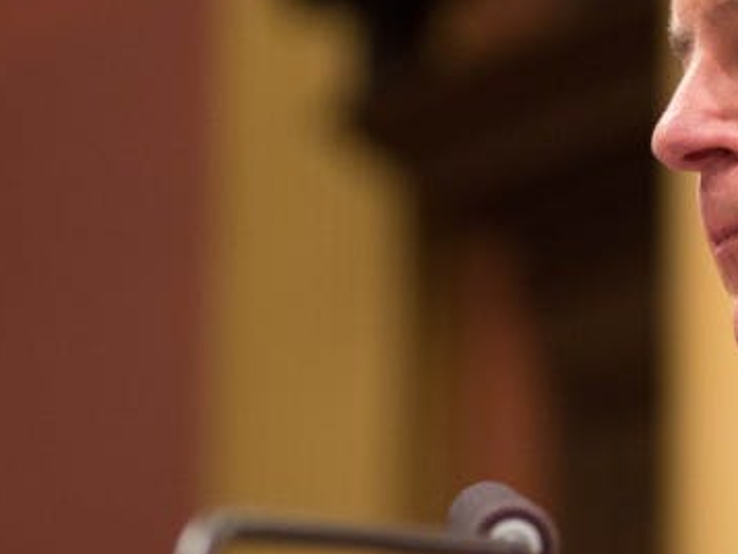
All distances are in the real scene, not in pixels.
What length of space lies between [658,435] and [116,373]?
328 centimetres

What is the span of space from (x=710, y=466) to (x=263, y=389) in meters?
5.05

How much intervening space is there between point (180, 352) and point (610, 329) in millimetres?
2585

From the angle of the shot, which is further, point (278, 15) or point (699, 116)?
point (278, 15)

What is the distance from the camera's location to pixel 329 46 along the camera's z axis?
14873 millimetres

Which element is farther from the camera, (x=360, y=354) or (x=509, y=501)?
(x=360, y=354)

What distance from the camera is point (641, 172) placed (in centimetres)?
1342

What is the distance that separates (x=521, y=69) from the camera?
13511mm

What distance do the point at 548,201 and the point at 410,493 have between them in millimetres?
817

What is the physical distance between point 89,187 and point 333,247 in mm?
2138

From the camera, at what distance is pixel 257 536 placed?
5.40m

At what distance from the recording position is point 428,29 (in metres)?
14.4

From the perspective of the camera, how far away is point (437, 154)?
14.1 metres

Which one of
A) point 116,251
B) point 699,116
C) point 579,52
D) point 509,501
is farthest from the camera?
point 116,251

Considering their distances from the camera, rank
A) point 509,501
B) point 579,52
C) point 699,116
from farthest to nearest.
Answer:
point 579,52
point 509,501
point 699,116

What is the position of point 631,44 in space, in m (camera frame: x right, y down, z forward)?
(0.56, -0.49, 13.01)

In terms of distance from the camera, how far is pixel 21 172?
17.3 meters

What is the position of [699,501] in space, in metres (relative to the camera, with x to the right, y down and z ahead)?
(0.54, 0.37, 10.07)

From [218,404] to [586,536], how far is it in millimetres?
2081

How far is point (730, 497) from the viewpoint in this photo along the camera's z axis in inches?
392

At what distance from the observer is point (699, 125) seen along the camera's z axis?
347cm

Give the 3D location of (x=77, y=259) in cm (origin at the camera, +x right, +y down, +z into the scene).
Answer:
(-79, -5, 1681)

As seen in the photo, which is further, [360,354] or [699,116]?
[360,354]
